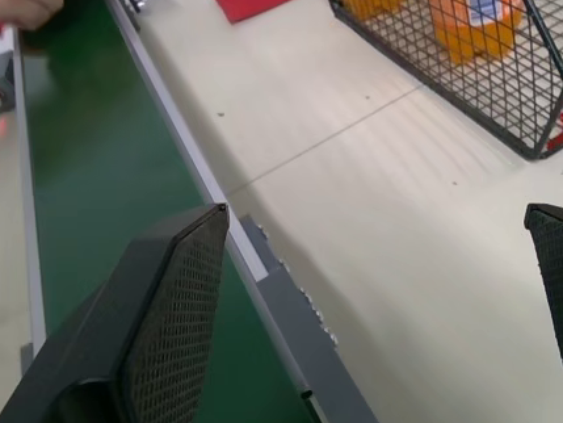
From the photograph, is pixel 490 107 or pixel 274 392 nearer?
pixel 274 392

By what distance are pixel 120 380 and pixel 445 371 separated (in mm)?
179

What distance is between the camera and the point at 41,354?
0.066 meters

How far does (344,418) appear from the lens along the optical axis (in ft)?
0.481

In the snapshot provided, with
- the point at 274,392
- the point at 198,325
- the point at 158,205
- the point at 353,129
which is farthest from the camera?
the point at 353,129

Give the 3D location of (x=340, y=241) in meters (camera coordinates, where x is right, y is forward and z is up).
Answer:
(0.032, 0.277, -0.016)

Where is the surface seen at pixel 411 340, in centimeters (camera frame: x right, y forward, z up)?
(5.7, 22.5, -5.6)

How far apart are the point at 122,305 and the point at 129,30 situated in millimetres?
349

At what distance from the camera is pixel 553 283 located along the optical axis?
0.094m

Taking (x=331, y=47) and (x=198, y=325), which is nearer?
(x=198, y=325)

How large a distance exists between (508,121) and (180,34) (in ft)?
1.148

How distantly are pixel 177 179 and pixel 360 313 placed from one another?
0.105m

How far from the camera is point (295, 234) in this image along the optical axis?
0.293m

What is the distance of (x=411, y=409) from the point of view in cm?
20.7

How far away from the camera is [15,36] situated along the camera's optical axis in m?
0.454

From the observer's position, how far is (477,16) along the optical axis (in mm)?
301

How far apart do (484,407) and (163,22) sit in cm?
49.2

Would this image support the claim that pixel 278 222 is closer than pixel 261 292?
No

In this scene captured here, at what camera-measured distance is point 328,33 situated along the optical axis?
42.2cm

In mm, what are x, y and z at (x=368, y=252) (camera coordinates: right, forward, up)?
(45, 265, -21)

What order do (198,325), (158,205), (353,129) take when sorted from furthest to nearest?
(353,129) → (158,205) → (198,325)

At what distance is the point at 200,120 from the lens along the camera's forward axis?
40.3 centimetres
